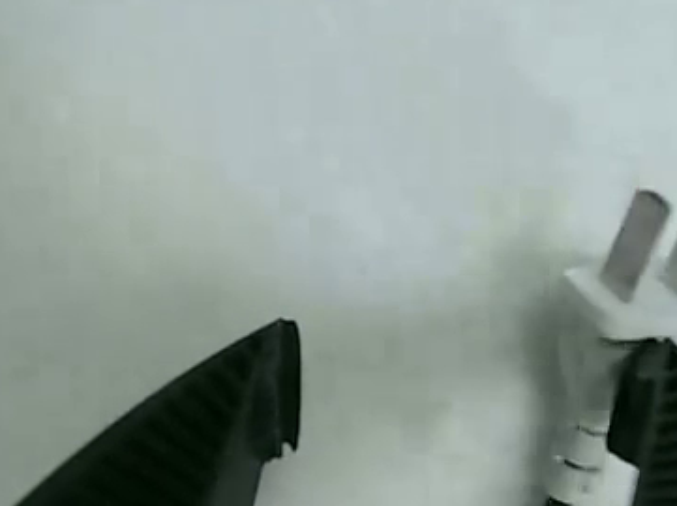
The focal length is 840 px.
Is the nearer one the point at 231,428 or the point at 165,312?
the point at 231,428

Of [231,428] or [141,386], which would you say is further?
[141,386]

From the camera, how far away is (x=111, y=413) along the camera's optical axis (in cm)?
15.0

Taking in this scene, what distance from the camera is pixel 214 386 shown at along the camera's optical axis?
11.6 centimetres

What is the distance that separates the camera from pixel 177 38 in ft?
0.47

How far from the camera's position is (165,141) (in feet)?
0.47

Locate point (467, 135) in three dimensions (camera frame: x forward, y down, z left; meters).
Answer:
(0.139, -0.019, -0.021)

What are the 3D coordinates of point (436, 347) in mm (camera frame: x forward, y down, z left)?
(144, 16, -17)

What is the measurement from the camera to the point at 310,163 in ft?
0.47

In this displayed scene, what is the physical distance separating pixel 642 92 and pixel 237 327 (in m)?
0.08

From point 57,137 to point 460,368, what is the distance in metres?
0.08

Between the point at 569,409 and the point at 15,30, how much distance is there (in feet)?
0.37

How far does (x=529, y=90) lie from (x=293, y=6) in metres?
0.04

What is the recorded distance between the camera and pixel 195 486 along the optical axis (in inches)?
3.86

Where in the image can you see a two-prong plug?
(653, 267)

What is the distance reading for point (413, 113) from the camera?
0.14m

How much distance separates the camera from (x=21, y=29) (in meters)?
0.14
